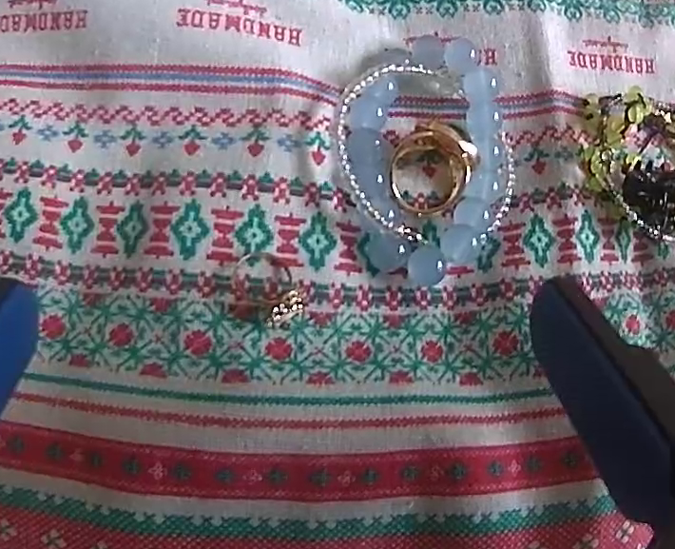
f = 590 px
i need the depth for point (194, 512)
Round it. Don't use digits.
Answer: Fourteen centimetres
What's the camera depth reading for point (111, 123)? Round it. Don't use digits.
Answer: Seventeen centimetres
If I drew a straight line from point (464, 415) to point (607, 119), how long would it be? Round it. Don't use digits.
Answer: Eleven centimetres
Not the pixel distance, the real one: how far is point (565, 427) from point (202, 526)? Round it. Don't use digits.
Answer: Ten centimetres
